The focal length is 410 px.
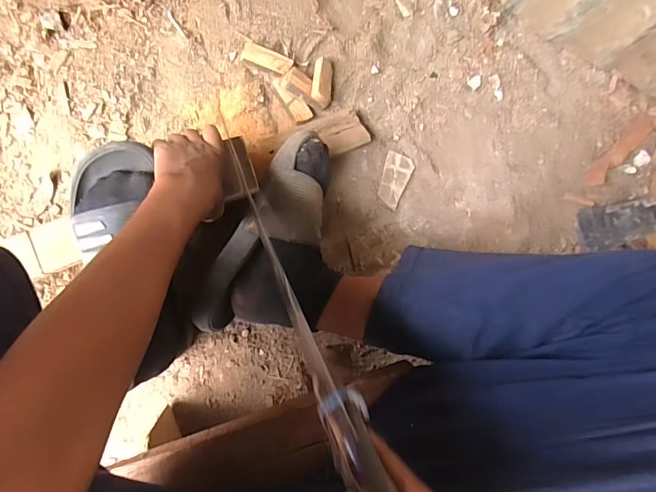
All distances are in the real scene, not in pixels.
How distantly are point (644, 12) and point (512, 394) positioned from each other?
0.531 metres

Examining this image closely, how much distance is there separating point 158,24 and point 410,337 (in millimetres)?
518

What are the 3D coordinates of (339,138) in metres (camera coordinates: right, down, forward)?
(0.013, -0.145, 0.558)

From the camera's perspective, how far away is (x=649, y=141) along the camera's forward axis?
0.684 metres

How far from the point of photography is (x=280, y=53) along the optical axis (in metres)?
0.571

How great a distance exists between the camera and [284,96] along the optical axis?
56.3cm

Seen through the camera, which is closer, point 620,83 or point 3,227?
point 3,227

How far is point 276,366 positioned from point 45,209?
371mm

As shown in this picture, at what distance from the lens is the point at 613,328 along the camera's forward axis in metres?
0.335

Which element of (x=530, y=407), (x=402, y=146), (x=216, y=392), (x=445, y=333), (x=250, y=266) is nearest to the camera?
(x=530, y=407)

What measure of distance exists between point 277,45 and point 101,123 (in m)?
0.266

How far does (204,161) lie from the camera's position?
391 mm

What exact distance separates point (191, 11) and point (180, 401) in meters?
0.528

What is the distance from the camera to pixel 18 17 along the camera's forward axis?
20.30 inches

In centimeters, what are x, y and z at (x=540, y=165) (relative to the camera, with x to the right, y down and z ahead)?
(31.2, -12.0, 65.0)

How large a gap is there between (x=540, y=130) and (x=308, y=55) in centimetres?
36.2

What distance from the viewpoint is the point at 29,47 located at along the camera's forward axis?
517 millimetres

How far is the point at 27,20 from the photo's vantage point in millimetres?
517

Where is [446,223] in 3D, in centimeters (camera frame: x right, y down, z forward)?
(17.0, -3.3, 62.2)

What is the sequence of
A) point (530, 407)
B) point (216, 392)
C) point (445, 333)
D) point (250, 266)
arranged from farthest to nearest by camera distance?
point (216, 392)
point (250, 266)
point (445, 333)
point (530, 407)

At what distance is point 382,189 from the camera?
1.967 ft

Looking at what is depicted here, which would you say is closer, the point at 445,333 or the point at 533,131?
the point at 445,333

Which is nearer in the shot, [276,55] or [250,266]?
[250,266]
